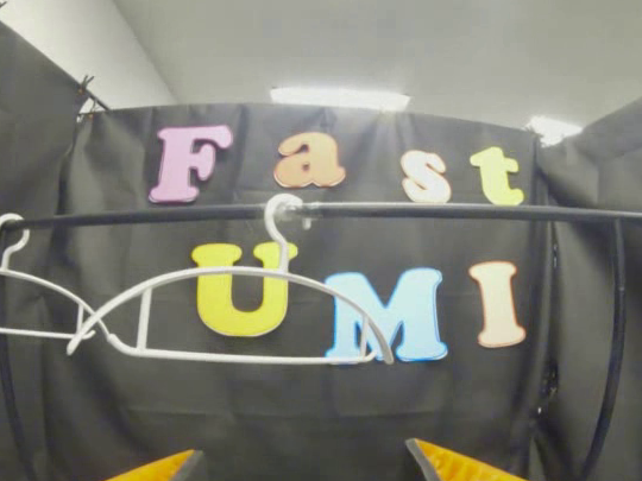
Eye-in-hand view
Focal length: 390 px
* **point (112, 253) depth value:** 44.1 inches.
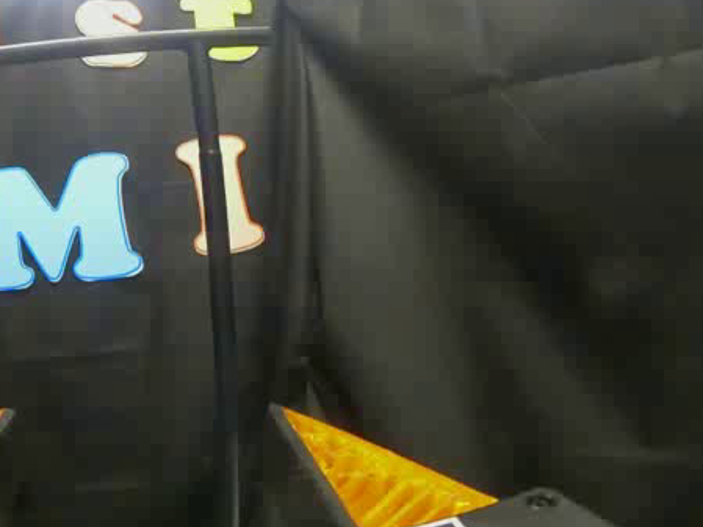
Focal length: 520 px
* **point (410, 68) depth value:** 36.2 inches.
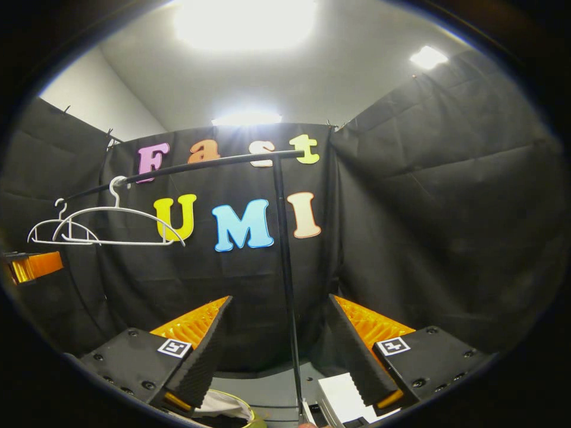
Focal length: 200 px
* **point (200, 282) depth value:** 37.0 inches.
